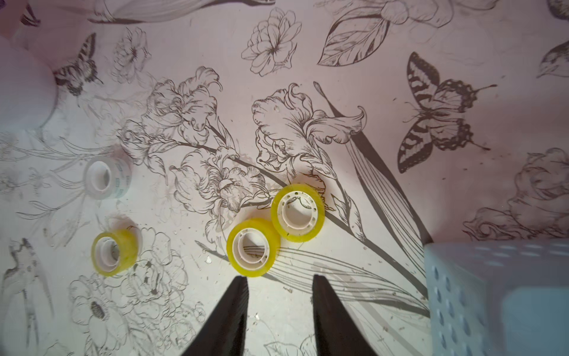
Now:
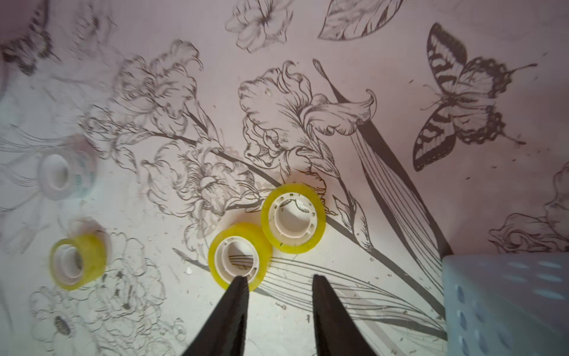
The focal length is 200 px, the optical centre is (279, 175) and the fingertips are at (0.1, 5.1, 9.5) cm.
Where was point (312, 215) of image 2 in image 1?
[314, 210]
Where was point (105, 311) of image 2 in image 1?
[136, 296]
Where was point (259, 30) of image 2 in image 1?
[269, 58]
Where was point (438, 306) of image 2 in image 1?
[422, 287]
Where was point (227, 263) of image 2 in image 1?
[242, 252]
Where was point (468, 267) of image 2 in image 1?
[446, 253]
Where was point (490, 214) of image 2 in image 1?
[463, 209]
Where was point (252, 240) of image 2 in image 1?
[263, 231]
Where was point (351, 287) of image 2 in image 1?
[347, 272]
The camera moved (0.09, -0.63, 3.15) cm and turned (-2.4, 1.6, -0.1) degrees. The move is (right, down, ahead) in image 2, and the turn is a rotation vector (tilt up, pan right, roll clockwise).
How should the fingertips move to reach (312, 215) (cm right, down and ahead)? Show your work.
Same point in image 1: (314, 210)
Lens distortion: small
Without the rotation = (314, 210) rotated by (2.4, -1.6, 0.1) degrees = (308, 201)
Shift in y = 201 - 215 = -14 px
Pixels from centre = 201 - 175 = 26 px
Depth = (focal length * move down - pixels from centre * move ahead) / shift = (200 * (-0.63) - 26 * 3.15) / (-14) = (-126 - 81.9) / (-14) = -207.9 / (-14) = 14.8 cm
Right of the camera: about 2.5 cm
Down from the camera: about 2.8 cm
Offset = (right, down, depth) - fingertips = (2.5, 2.8, 14.8) - (0.1, 5.1, 9.5) = (2.4, -2.3, 5.3) cm
Is that point where the fingertips would close? no
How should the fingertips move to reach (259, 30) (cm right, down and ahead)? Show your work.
Same point in image 1: (269, 58)
Lens distortion: small
Without the rotation = (269, 58) rotated by (2.4, -1.6, 0.1) degrees = (263, 46)
Shift in y = 46 - 30 = 16 px
Pixels from centre = 46 - 175 = -129 px
Depth = (focal length * move down - pixels from centre * move ahead) / shift = (200 * (-0.63) - (-129) * 3.15) / 16 = (-126 - (-406.35)) / 16 = 280.35 / 16 = 17.5 cm
Right of the camera: about -1.8 cm
Down from the camera: about -11.8 cm
Offset = (right, down, depth) - fingertips = (-1.8, -11.8, 17.5) - (0.1, 5.1, 9.5) = (-1.9, -16.9, 8.0) cm
Is that point where the fingertips would close? no
